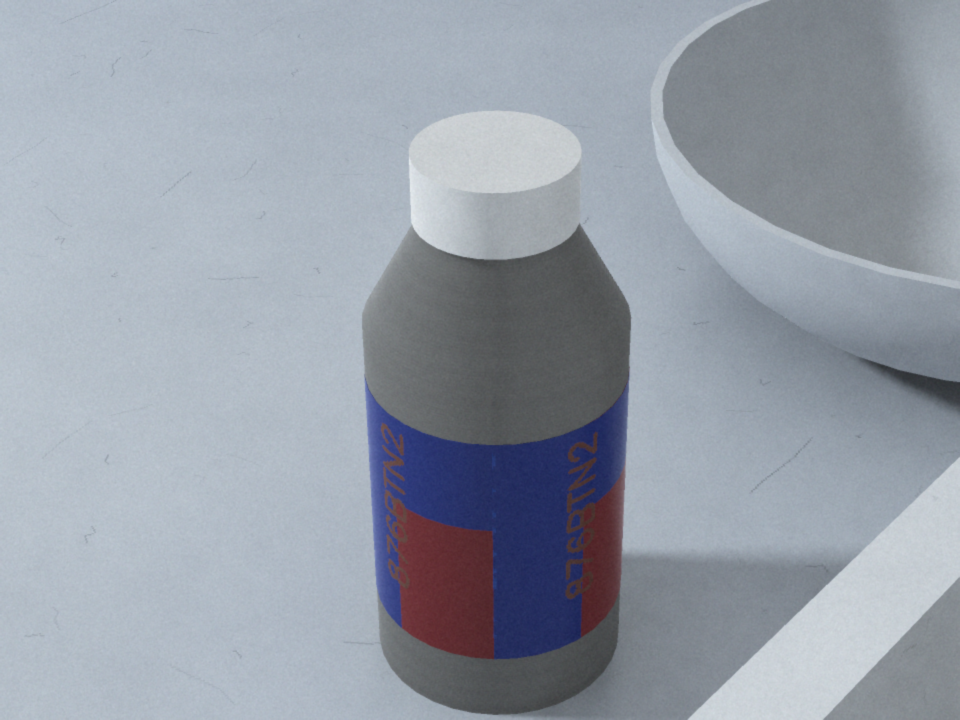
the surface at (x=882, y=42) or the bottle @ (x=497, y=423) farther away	the surface at (x=882, y=42)
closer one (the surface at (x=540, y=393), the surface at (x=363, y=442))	the surface at (x=540, y=393)
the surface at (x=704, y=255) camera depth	51.0 cm
